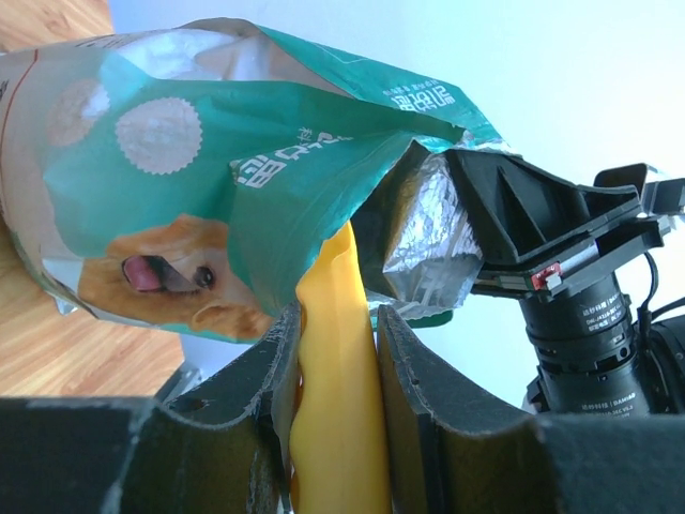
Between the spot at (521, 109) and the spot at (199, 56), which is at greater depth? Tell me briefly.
The spot at (521, 109), I'd say.
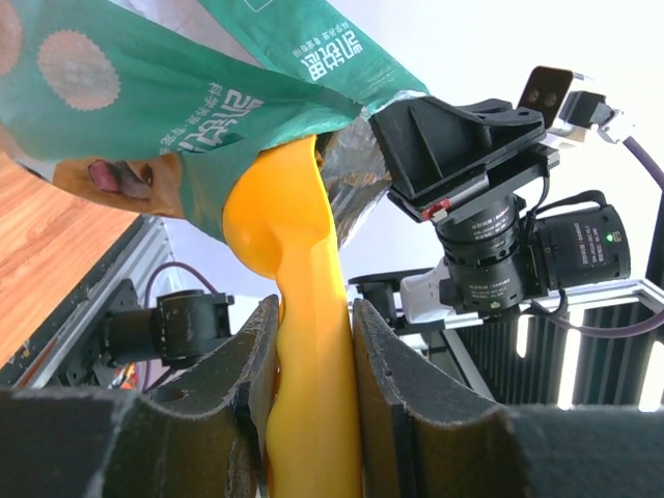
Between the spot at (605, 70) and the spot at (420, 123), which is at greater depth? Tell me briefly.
The spot at (605, 70), I'd say.
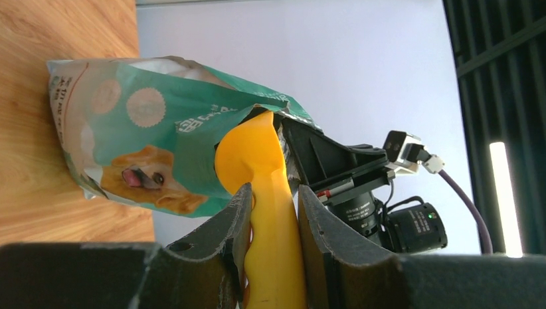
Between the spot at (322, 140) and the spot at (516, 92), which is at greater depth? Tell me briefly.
The spot at (516, 92), I'd say.
